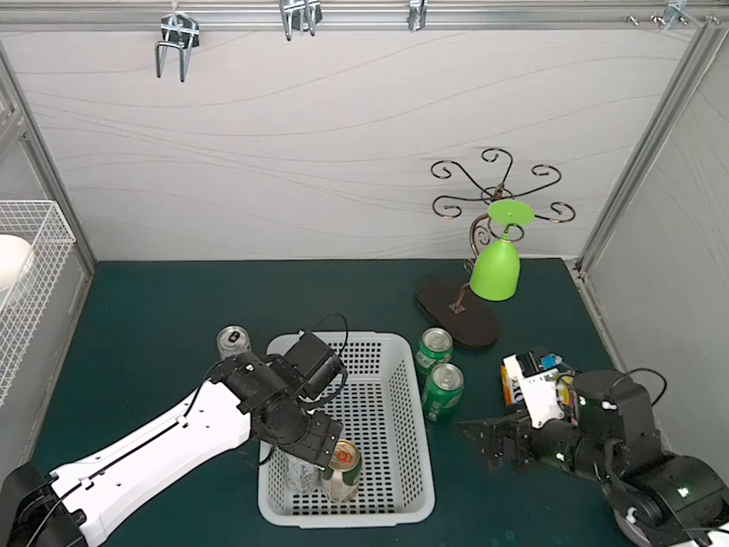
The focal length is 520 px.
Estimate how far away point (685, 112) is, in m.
0.96
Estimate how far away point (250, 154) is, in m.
1.04
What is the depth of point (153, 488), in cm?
47.3
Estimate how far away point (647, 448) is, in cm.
52.8
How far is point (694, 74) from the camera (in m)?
0.91
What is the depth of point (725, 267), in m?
0.86
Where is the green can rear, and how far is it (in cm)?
(436, 346), 96.2 cm
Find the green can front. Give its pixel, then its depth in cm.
(445, 382), 91.0 cm
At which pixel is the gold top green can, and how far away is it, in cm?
(345, 464), 80.7 cm
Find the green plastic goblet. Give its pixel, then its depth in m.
(495, 277), 0.940 m
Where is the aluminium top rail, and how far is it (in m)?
(649, 13), 0.819 m
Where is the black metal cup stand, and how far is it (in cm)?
(469, 314), 113.9 cm
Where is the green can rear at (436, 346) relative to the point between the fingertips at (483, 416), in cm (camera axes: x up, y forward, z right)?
8.3, 23.3, -1.4
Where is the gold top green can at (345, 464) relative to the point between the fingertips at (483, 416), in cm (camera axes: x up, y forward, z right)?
-9.0, 7.9, -19.0
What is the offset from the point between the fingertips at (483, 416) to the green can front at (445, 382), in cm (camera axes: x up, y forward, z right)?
2.3, 18.1, -1.0
